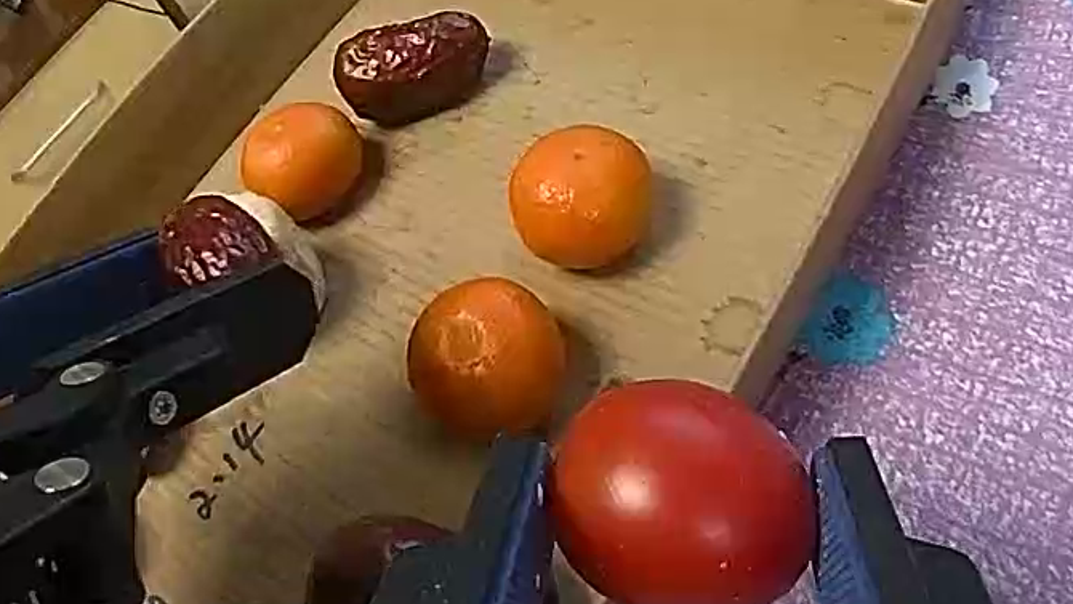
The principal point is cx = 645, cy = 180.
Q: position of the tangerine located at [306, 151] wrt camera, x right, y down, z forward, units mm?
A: (-96, -15, 244)
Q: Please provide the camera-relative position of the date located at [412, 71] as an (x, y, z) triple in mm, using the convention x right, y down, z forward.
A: (-71, -37, 260)
